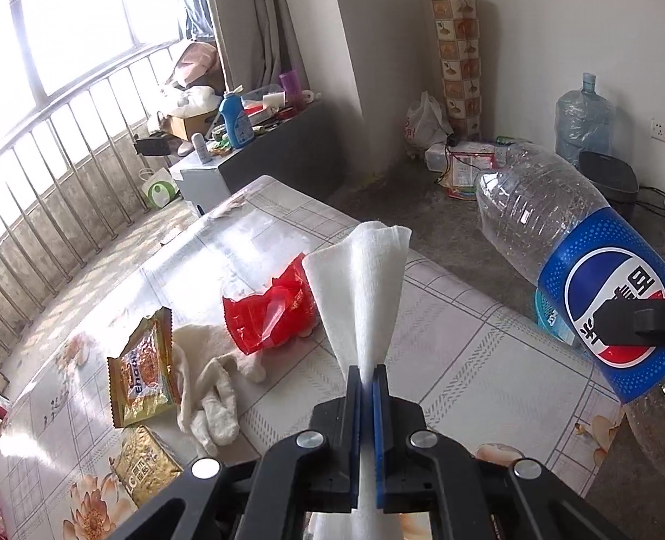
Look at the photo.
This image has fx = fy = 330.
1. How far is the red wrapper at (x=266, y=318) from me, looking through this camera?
Around 28.8 cm
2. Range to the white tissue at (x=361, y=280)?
Around 13.8 cm
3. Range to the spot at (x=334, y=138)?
Around 138.1 cm
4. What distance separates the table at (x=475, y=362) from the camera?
Around 22.7 cm
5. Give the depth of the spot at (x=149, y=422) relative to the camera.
Around 26.0 cm
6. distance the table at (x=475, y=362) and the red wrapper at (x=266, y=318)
Around 17.8 cm
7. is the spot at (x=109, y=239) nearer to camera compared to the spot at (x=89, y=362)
No
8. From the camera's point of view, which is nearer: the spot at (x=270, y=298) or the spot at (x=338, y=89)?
The spot at (x=270, y=298)
